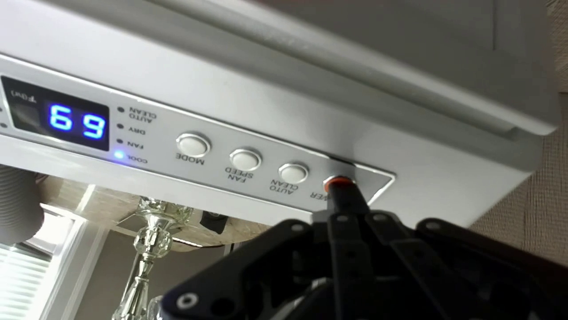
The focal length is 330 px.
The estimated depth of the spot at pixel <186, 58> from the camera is 121 mm.
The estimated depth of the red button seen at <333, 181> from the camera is 167 mm.
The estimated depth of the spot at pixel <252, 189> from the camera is 177 mm.
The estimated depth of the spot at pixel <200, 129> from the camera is 145 mm.
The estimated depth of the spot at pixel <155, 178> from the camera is 172 mm.
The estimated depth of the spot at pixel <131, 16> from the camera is 115 mm.
